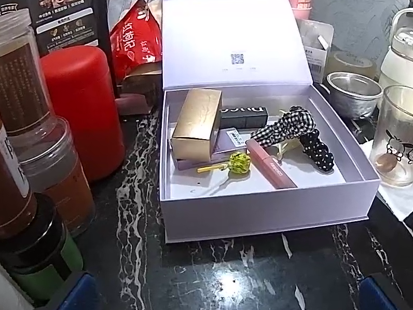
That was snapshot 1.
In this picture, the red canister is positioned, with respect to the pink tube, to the left.
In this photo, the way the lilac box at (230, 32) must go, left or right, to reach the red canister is left.
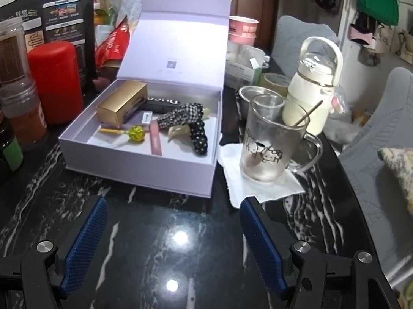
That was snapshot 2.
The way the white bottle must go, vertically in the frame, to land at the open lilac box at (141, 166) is down.
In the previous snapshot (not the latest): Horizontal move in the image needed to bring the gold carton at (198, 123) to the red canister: left.
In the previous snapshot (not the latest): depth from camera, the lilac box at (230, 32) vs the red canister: farther
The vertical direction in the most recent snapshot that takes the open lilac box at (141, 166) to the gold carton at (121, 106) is up.
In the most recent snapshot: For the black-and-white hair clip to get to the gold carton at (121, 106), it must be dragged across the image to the left.
